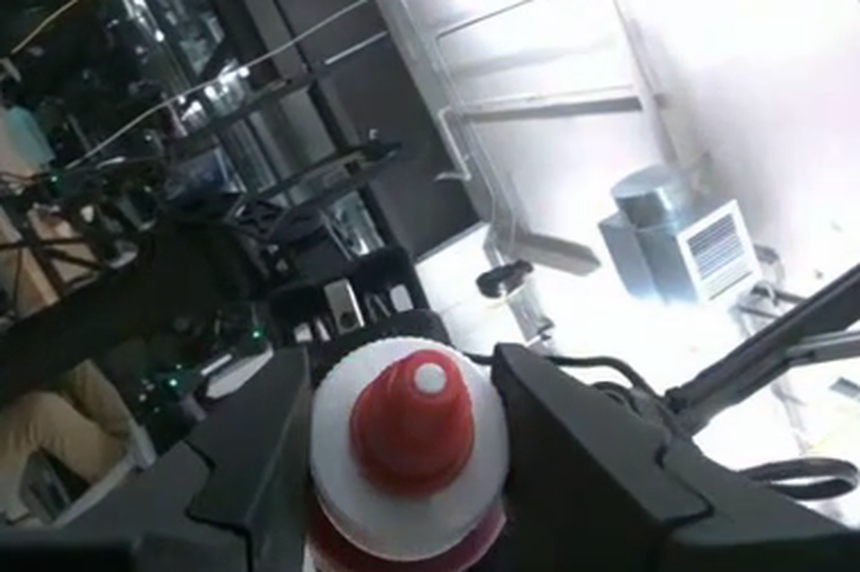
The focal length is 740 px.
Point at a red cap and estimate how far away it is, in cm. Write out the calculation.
Pixel: (414, 405)
Edge pixels: (404, 359), (419, 494)
Apparent span = √((419 − 404)² + (494 − 359)²) = 136 px
Physical span ≈ 1.7 cm
Depth = focal length × physical span ÷ apparent span = 740 × 1.7 ÷ 136 = 9.2 cm
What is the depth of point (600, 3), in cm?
305.2
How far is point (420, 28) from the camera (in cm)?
454.2
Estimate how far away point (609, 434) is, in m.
0.07
